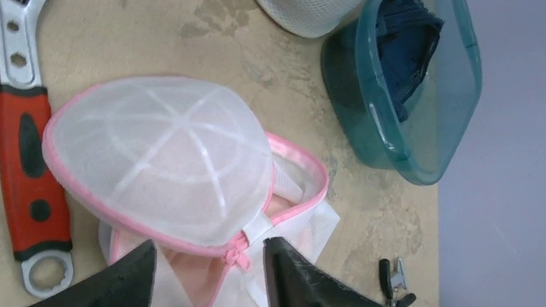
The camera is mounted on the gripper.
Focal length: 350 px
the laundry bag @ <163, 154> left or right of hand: left
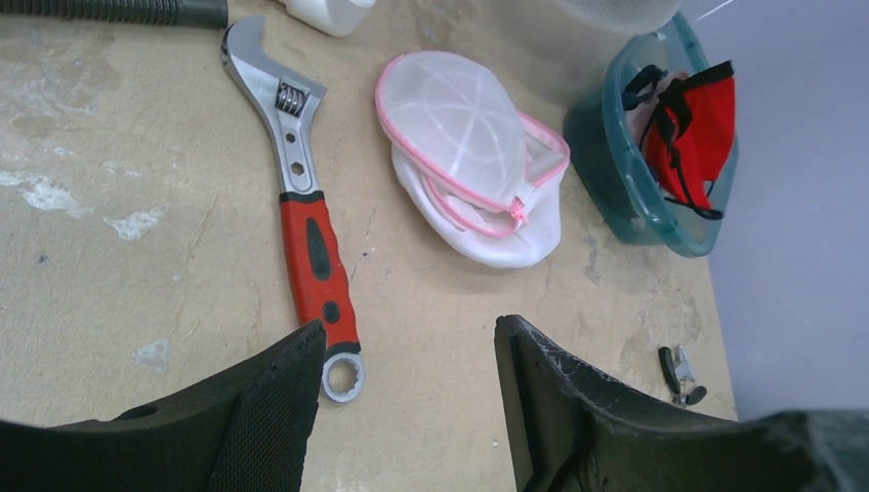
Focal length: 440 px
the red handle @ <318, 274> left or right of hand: left
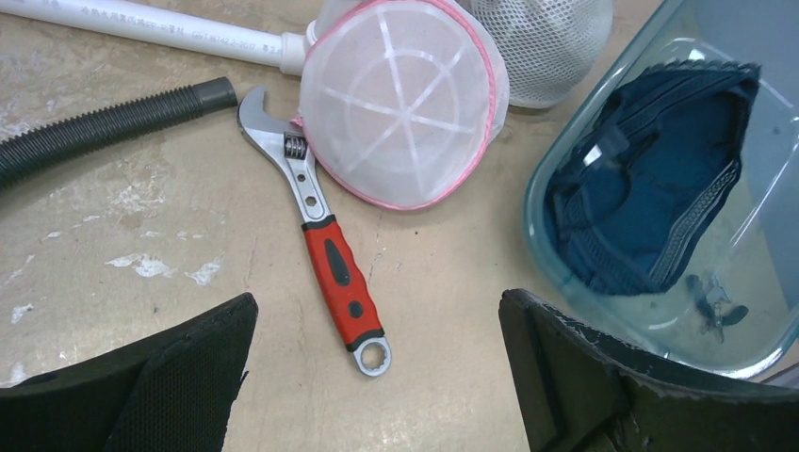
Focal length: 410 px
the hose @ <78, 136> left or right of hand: left
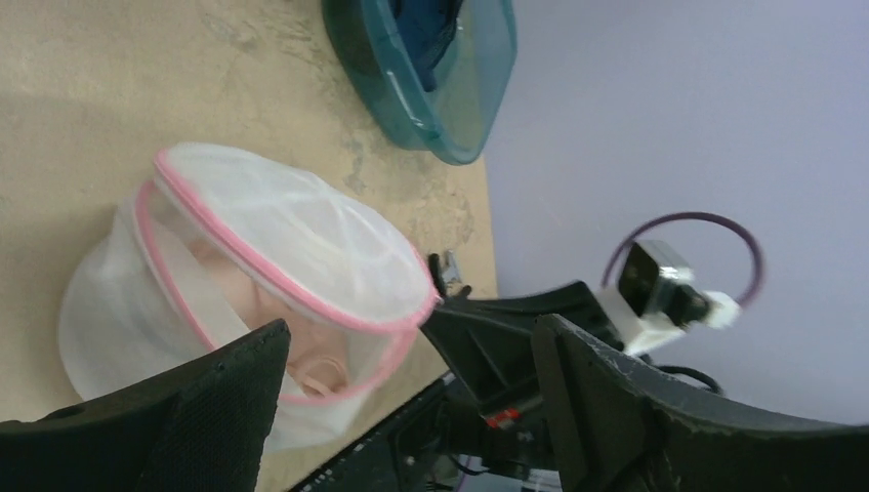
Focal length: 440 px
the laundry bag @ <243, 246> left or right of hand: left
